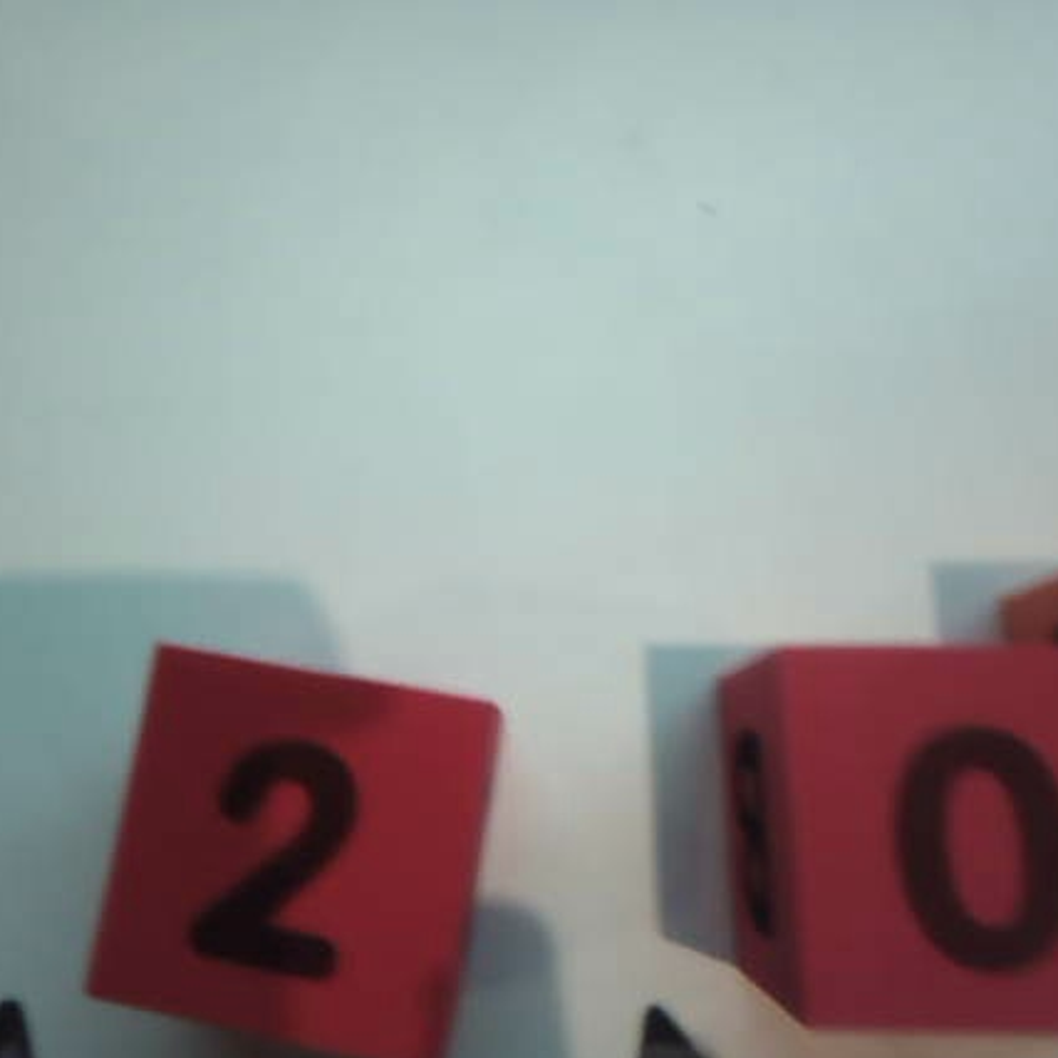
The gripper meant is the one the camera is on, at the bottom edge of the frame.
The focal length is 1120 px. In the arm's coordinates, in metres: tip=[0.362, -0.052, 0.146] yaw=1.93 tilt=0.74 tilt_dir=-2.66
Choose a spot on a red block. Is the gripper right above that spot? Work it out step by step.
Red block: pixel (288, 898)
Where the gripper would land: (421, 978)
Gap right in the image ≈ -0.020 m
Gap up in the image ≈ 0.011 m
Image right, in the arm's axes = (cos(yaw), sin(yaw)) = (cos(1.93), sin(1.93)) = (-0.352, 0.936)
Image up, in the arm's axes = (-sin(yaw), cos(yaw)) = (-0.936, -0.352)
Move = gap right × image right + gap up × image up = -0.020 × (-0.352, 0.936) + 0.011 × (-0.936, -0.352) = (-0.003, -0.023) m
New position = tip + move = (0.362, -0.052) + (-0.003, -0.023) = (0.359, -0.075) m
Distance to move = √((-0.003)² + (-0.023)²) = 0.023 m
Lined up (within 0.02 m)? 0.023 ≥ 0.02, so no
